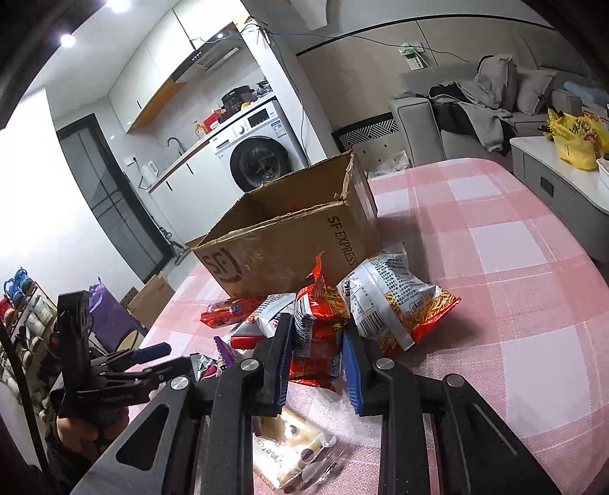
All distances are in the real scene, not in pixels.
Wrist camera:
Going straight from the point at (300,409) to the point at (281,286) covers 6.1 inches.
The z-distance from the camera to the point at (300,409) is 7.4 inches.
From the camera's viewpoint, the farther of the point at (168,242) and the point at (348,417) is the point at (168,242).
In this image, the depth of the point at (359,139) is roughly 85.9 inches.
